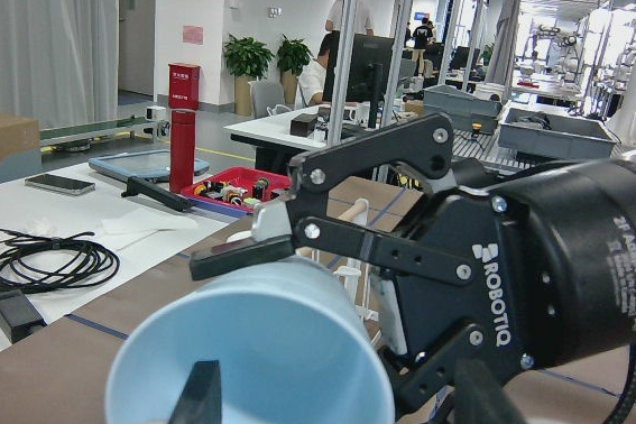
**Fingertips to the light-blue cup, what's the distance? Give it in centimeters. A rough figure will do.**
4

